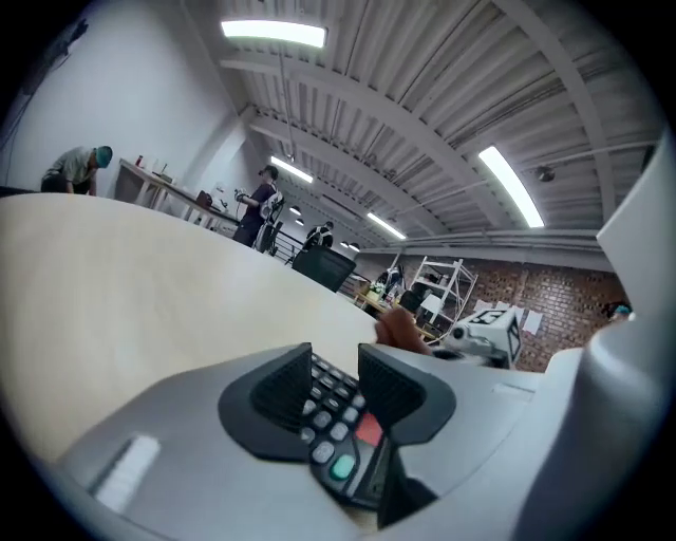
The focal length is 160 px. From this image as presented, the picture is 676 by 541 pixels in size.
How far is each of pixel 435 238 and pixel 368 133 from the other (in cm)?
274.0

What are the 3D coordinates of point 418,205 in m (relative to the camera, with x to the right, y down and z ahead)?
(1.682, -1.254, 2.915)

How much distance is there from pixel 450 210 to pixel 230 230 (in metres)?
5.79

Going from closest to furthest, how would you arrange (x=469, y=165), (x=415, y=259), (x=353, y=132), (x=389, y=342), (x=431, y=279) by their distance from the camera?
(x=389, y=342) → (x=469, y=165) → (x=353, y=132) → (x=431, y=279) → (x=415, y=259)

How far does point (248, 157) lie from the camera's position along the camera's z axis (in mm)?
3604

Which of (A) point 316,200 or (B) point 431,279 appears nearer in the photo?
(B) point 431,279

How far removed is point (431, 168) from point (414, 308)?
2.31m

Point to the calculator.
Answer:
[344, 439]

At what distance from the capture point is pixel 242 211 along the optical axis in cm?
411.2

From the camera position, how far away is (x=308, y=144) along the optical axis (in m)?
2.87

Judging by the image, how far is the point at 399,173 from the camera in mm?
2773

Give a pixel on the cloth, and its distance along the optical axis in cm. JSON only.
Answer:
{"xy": [399, 329], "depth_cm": 12.1}

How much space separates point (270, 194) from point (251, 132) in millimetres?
2902

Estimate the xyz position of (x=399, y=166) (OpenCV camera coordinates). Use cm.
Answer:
(118.8, -188.3, 257.2)

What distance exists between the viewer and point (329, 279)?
4.335 ft

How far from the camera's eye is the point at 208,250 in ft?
1.02

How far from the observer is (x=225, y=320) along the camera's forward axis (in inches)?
6.11

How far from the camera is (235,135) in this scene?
2508 millimetres

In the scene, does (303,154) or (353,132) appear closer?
(353,132)
